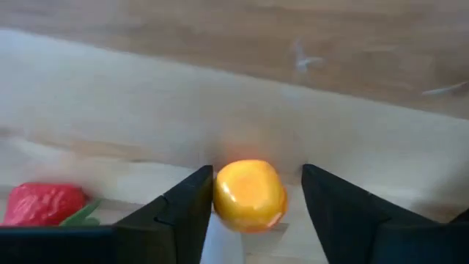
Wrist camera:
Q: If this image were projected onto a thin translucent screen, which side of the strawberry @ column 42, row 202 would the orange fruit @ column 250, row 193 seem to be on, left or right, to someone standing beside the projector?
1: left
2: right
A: 2: right
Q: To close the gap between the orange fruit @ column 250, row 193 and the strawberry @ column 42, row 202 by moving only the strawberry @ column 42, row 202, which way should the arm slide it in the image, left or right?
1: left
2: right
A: 2: right
